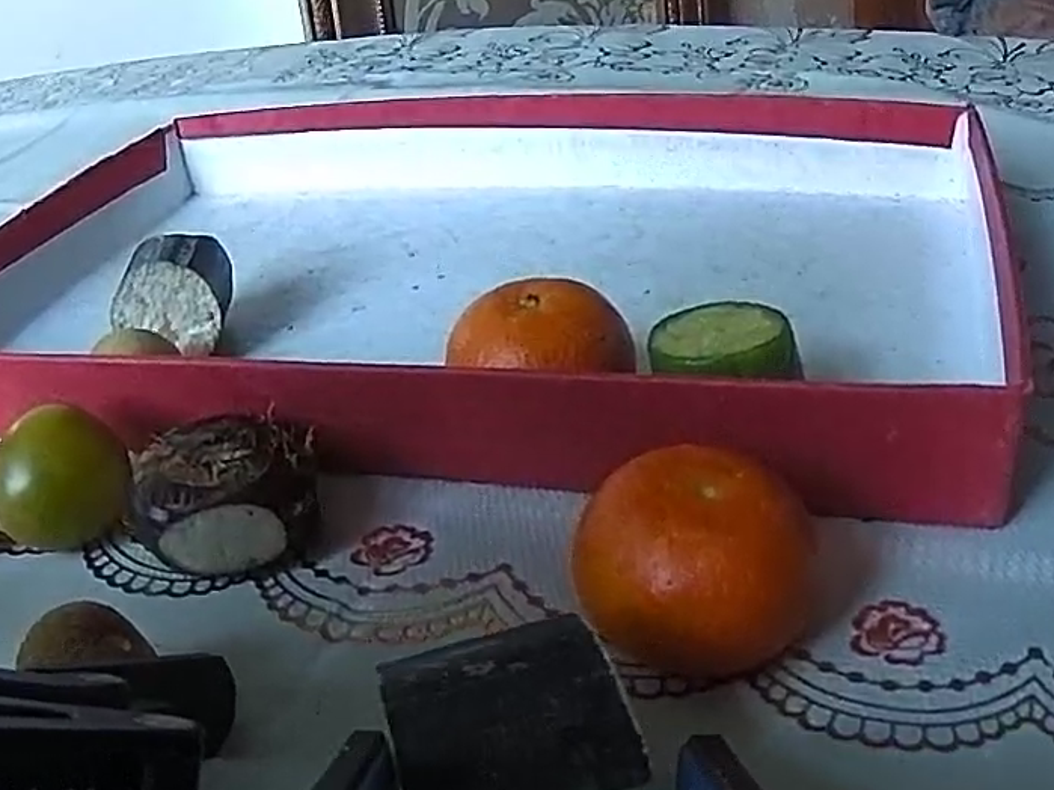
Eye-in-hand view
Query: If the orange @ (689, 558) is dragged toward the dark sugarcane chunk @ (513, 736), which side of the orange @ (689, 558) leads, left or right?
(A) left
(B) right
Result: (A)
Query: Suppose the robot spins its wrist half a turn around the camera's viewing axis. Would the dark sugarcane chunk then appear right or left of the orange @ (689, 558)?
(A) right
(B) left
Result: (A)
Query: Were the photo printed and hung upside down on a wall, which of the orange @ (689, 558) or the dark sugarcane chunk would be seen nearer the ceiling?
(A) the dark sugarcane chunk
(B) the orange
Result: (A)
